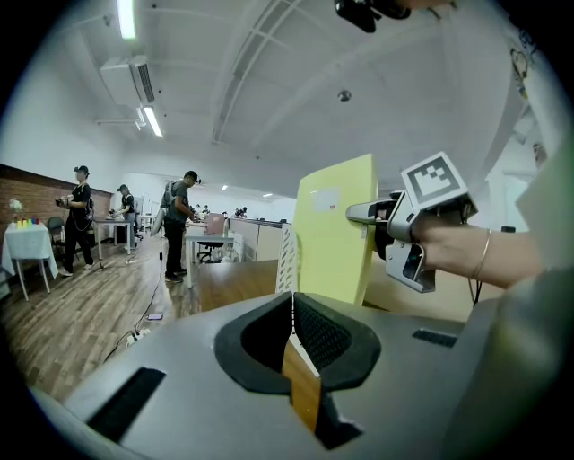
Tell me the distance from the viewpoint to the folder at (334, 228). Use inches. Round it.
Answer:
I'd estimate 11 inches.
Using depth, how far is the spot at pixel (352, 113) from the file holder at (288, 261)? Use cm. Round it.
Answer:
Close to 361 centimetres.
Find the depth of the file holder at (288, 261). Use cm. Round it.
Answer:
38 centimetres from the camera.
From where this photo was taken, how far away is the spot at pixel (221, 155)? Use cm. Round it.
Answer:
I'd estimate 400 centimetres.
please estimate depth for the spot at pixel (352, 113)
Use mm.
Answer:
About 2334 millimetres.
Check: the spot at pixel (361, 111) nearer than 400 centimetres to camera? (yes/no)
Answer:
Yes.
